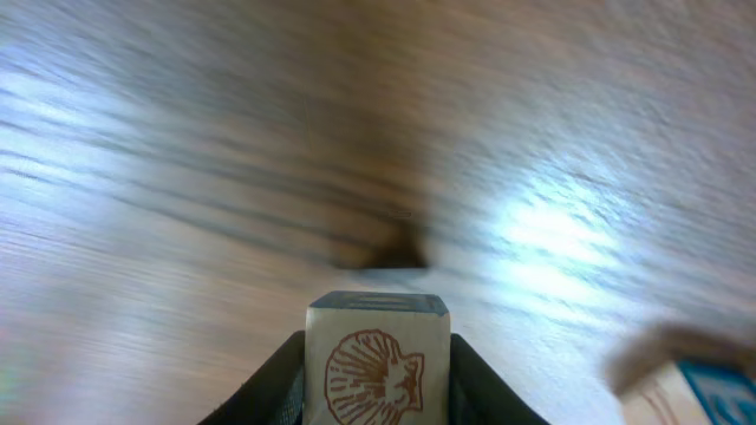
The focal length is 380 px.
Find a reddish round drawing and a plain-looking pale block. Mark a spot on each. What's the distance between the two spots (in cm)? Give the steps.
Reddish round drawing: pixel (373, 376), depth ≈ 7.8 cm
Plain-looking pale block: pixel (379, 334), depth ≈ 7.8 cm
Offset across the image ≈ 0.9 cm
Depth offset = 7.8 − 7.8 = 0.0 cm
Distance = √(offset across the image² + depth offset²) = √(0.9² + 0.0²) = 0.9 cm
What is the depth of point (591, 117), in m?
0.076
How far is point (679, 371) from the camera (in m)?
0.126
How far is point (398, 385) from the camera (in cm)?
7.8
